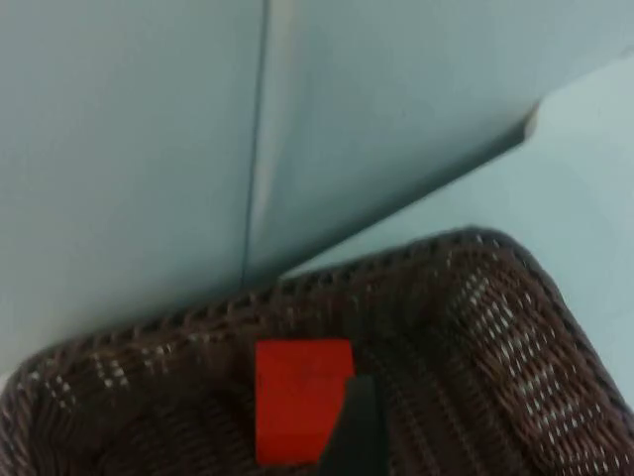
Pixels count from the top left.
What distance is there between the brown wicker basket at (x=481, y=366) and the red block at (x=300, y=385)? 0.130 m
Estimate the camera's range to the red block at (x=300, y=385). 0.298 m
